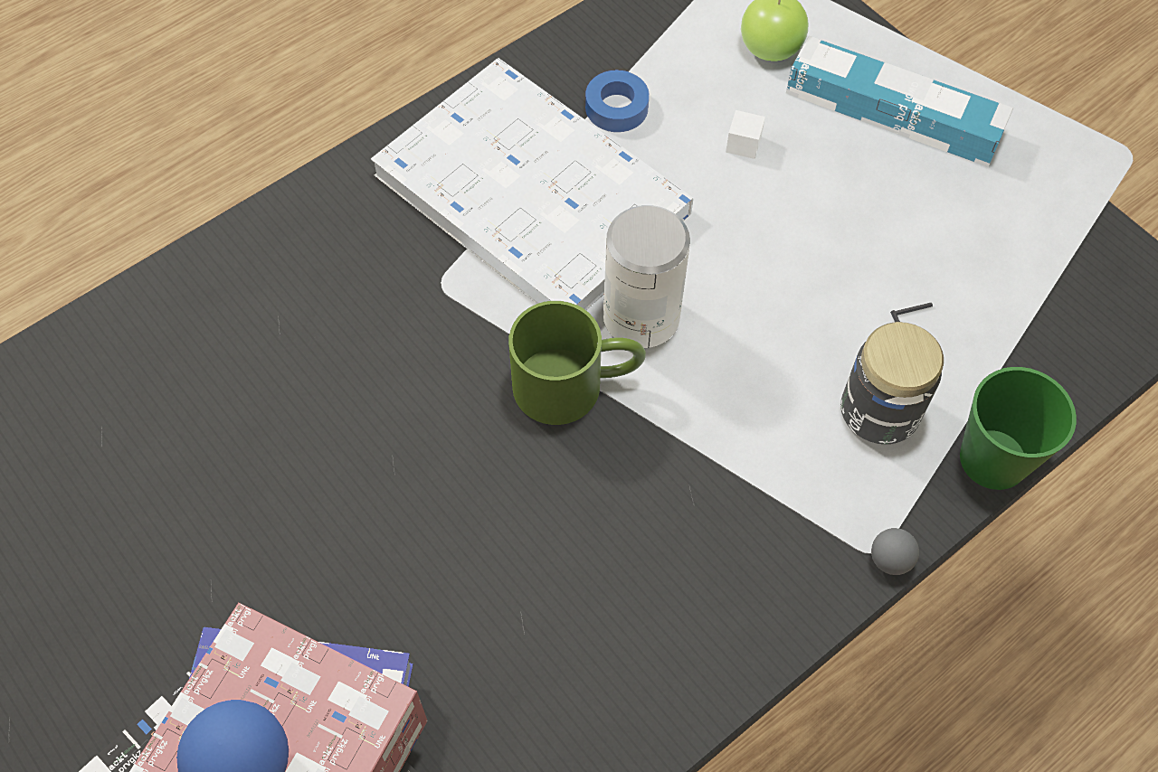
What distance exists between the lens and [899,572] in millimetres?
1014

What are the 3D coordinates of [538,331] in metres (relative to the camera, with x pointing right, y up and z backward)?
(-0.033, 0.045, -1.095)

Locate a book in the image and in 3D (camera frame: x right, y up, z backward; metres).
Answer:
(523, 183), at (-0.050, 0.181, -1.185)

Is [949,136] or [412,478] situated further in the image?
[949,136]

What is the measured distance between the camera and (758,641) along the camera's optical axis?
1009mm

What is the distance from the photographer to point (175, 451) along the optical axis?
1084 mm

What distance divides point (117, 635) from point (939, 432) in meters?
0.671

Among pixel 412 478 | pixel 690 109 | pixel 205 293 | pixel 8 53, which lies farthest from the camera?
pixel 8 53

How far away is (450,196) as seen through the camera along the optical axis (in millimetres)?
1178

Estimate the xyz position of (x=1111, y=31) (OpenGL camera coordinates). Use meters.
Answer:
(0.993, 0.662, -2.473)

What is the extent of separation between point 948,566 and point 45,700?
135.4cm

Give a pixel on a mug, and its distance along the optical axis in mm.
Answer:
(558, 353), 1124 mm

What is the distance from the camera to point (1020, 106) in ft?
4.146

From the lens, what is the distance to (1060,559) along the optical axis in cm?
196.3

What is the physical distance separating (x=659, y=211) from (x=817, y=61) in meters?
0.299

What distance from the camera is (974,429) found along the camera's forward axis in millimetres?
1016

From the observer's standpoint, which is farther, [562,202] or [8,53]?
[8,53]

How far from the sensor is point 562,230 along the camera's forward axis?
116.0 centimetres

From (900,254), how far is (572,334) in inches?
12.27
